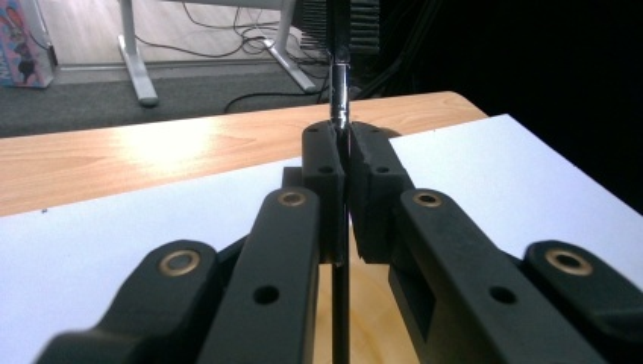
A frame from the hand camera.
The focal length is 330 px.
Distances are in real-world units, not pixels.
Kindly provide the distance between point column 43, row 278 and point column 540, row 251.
23.2 cm.
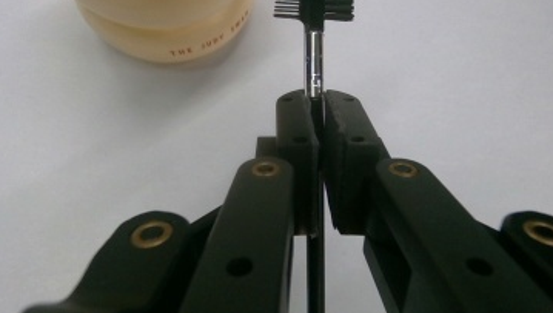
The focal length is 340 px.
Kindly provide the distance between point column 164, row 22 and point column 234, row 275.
14.3 cm.
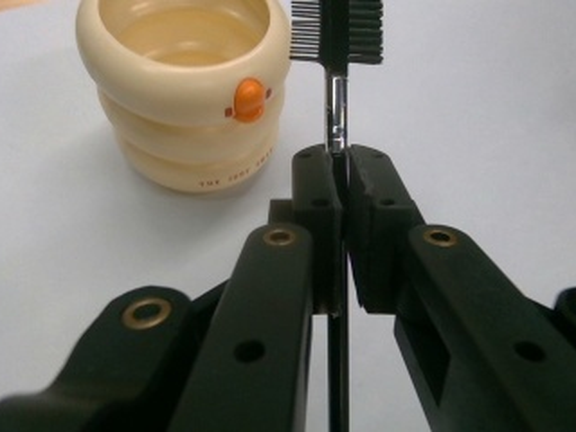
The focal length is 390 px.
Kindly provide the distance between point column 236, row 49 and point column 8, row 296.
18.7 cm.
